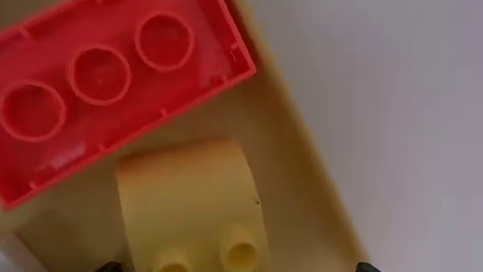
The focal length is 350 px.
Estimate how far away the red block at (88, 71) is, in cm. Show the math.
Physical span ~ 3.2 cm
Endpoints: (56, 7), (125, 143)
Span in the image = sqrt((125 - 56)**2 + (143 - 7)**2) = 153 px
Depth = focal length * physical span / span in the image = 350 * 3.2 / 153 = 7.3 cm
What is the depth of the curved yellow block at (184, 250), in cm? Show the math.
Physical span ~ 3.2 cm
Endpoints: (133, 261), (264, 234)
Span in the image = sqrt((264 - 133)**2 + (261 - 234)**2) = 134 px
Depth = focal length * physical span / span in the image = 350 * 3.2 / 134 = 8.4 cm
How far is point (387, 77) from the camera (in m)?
0.108
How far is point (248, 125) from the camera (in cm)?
9.8
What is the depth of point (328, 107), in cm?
10.5
